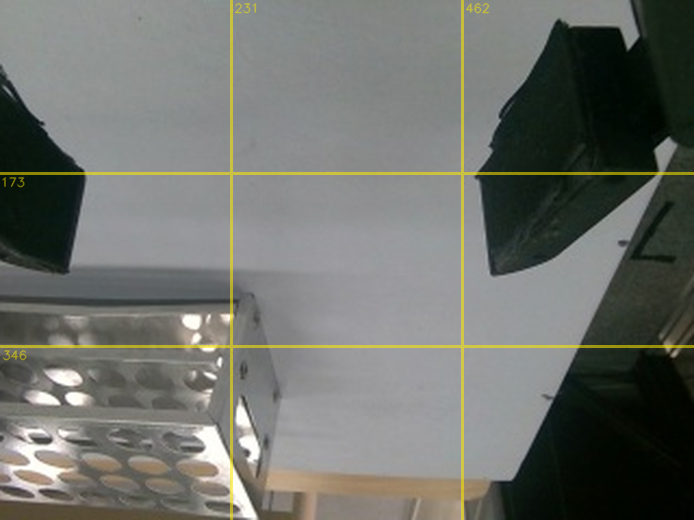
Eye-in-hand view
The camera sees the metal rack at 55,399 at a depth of 0.210 meters.
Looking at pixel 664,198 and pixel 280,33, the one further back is pixel 664,198.
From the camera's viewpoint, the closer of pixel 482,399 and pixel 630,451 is pixel 482,399.
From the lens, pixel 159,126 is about 0.175 meters away.
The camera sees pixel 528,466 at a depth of 1.291 meters.
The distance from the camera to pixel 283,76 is 0.159 meters.
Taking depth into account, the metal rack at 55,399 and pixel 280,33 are 0.187 meters apart.
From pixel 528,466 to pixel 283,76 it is 1.392 meters.
